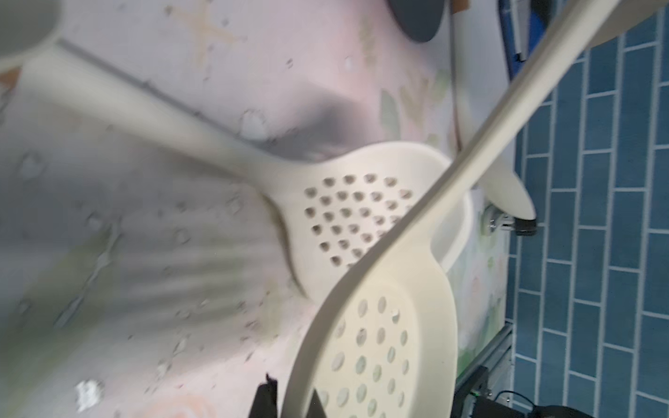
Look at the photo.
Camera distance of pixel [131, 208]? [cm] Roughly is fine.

around 11 cm

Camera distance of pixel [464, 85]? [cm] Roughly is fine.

around 41 cm

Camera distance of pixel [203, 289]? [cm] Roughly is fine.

around 14 cm

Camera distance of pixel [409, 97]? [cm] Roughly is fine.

around 30 cm

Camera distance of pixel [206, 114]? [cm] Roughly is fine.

around 14 cm

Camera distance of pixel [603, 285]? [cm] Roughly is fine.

around 63 cm

